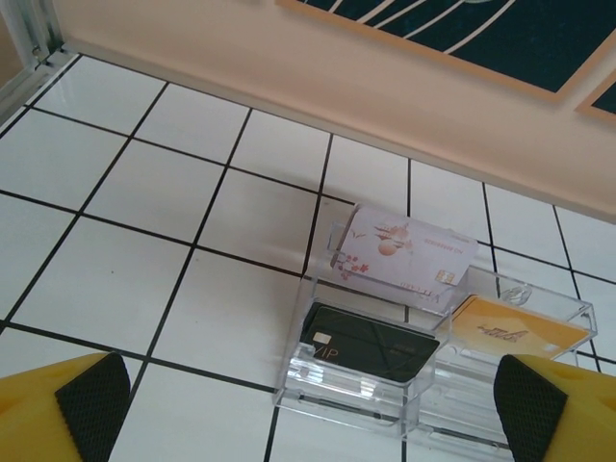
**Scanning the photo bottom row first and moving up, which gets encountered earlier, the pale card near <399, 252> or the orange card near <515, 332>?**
the orange card

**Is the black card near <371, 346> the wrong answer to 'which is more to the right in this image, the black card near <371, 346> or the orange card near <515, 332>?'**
yes

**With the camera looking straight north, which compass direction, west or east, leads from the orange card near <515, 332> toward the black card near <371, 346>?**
west

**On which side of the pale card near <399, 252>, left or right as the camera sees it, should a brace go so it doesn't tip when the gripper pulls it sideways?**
left

